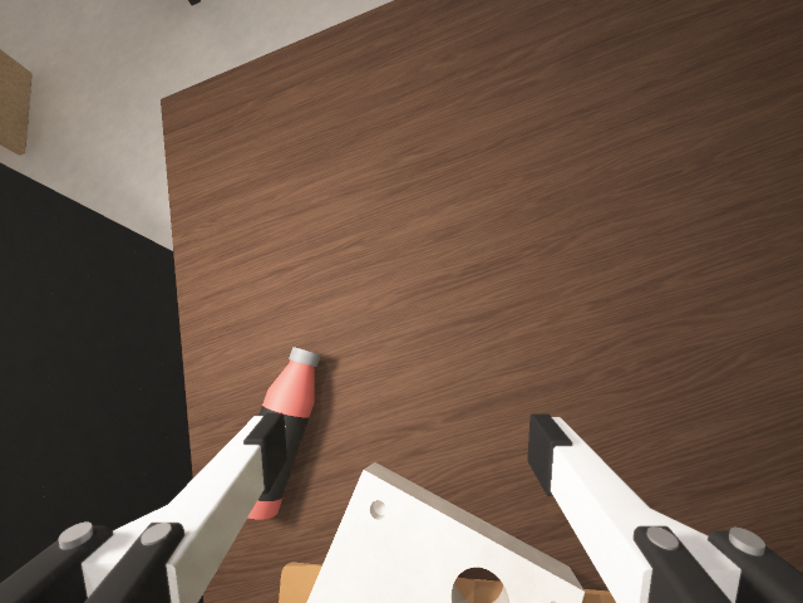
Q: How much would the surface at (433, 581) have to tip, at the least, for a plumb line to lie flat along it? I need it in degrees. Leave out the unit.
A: 90
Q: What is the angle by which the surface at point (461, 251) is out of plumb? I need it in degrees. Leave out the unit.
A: 90
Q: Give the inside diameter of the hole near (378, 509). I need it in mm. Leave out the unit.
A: 15
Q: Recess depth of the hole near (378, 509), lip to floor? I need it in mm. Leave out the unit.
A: 12
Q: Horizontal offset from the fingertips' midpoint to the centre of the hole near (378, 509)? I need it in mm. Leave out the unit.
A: 96
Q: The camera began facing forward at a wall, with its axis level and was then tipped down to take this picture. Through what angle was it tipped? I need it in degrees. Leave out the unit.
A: 71
